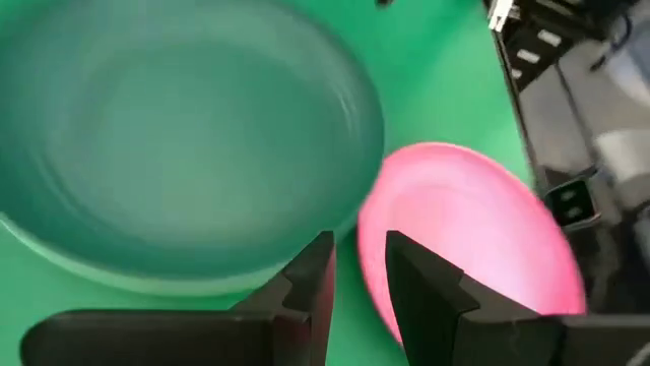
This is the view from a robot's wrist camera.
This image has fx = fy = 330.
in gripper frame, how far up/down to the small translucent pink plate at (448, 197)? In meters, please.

Move 0.055 meters down.

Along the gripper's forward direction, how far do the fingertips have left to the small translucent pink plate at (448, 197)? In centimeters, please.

17.6 centimeters along the approach axis.

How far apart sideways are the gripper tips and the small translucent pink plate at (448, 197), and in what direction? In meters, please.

Maybe 0.097 meters right.

